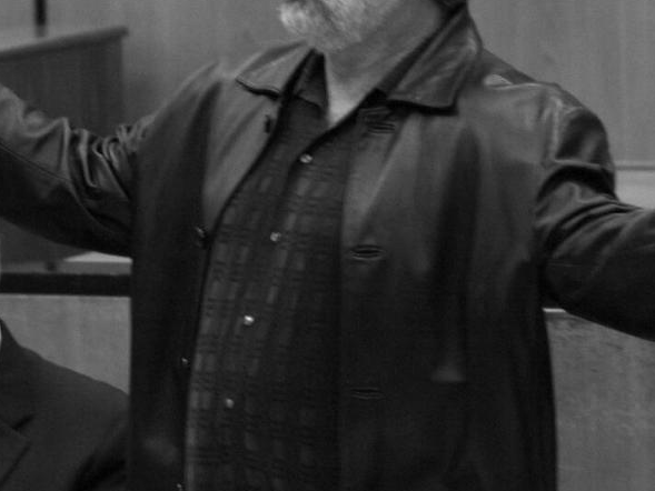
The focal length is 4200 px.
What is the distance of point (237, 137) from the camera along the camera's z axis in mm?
4678

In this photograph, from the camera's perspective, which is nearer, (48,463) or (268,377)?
(268,377)

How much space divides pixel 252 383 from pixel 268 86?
1.39 feet

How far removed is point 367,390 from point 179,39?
5670 mm

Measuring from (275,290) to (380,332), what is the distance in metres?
0.16

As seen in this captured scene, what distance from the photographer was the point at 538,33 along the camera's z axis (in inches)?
374

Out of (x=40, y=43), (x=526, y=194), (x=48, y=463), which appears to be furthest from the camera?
(x=40, y=43)

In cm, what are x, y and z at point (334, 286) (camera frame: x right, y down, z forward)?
(1, 4, 442)

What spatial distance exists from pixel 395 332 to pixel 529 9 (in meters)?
5.18

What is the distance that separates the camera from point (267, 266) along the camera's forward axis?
14.7 ft

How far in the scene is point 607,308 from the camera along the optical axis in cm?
412

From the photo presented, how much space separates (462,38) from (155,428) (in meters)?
0.55

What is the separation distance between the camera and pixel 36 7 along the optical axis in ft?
33.4

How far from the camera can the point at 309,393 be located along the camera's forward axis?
14.5 feet

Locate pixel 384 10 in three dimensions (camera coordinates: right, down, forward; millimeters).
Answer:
(62, -256, 4567)

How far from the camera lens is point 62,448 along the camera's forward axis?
546cm

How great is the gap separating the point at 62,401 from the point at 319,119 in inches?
42.0

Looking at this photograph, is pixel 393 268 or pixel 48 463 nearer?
pixel 393 268

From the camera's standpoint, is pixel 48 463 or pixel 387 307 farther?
pixel 48 463

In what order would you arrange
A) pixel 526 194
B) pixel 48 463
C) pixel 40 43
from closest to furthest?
pixel 526 194 < pixel 48 463 < pixel 40 43

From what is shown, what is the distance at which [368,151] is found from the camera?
4493 millimetres

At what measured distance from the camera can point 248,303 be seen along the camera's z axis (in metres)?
4.48

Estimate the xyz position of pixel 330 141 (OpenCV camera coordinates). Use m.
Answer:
(0.00, -0.11, 4.55)
